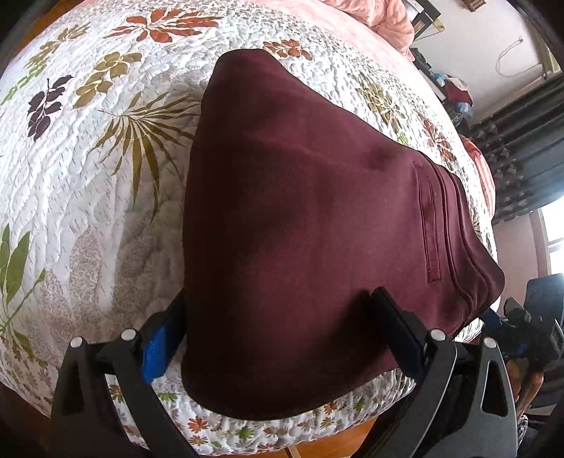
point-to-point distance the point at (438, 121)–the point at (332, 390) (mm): 783
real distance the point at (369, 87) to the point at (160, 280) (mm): 433
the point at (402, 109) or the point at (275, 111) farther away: point at (402, 109)
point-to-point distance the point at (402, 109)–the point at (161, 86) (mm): 442
